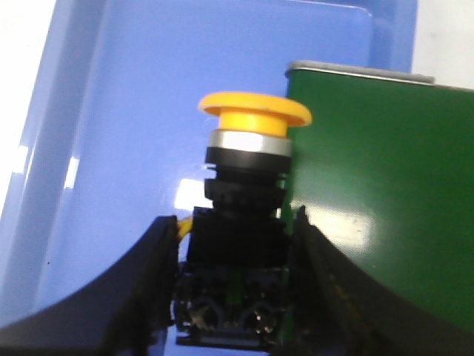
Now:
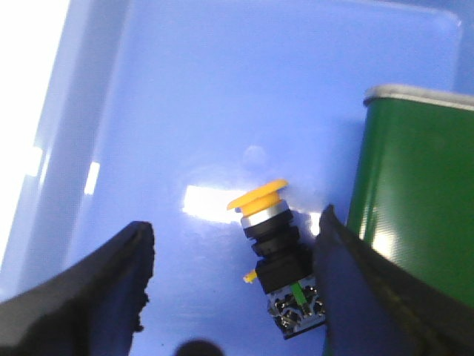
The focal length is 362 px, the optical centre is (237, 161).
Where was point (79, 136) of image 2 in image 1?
[61, 132]
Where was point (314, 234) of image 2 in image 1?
hidden
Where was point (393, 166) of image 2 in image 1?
hidden
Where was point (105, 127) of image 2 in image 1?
[83, 124]
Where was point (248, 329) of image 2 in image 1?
hidden
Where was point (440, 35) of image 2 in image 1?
[356, 27]
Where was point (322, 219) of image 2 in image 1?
on the gripper
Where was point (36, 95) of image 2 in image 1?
[22, 101]
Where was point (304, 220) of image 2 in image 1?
hidden
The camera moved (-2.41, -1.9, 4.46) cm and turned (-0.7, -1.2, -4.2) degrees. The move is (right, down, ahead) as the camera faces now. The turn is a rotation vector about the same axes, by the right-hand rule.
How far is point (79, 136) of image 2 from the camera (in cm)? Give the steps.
Match in image 1: (61, 132)
Lens distortion: small
Without the rotation = (61, 132) rotated by (0.7, 1.2, 4.2) degrees = (73, 115)
Shift in y = 115 - 136 = -21 px
Pixels from centre = 115 - 161 = -46 px
Depth = (focal length * move down - pixels from centre * move ahead) / shift = (362 * (-1.9) - (-46) * 4.46) / (-21) = (-687.8 - (-205.16)) / (-21) = -482.64 / (-21) = 23.0 cm
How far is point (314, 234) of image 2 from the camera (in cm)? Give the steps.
Match in image 1: hidden, so can't triangulate
Depth ~ 22.3 cm
